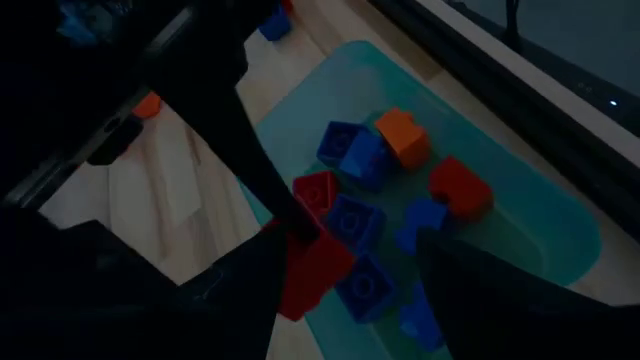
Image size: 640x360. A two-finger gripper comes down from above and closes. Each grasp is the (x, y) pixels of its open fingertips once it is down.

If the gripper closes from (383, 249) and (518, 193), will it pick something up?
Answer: Yes

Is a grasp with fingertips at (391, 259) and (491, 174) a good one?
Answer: Yes

